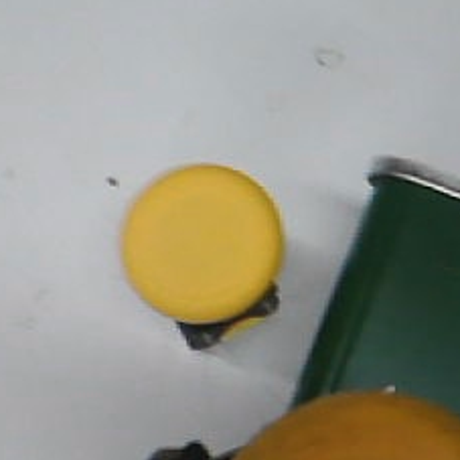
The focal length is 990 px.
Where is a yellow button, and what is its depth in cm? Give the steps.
Position in the image: (203, 242)
Endpoints: (146, 300), (260, 187)
Size in pixels = sqrt((260 - 146)^2 + (300 - 187)^2) = 161 px
Physical size: about 3.8 cm
Distance = focal length * physical size / size in pixels = 990 * 3.8 / 161 = 23.4 cm
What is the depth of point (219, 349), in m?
0.303
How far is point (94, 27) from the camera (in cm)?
31.2
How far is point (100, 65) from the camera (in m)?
0.311
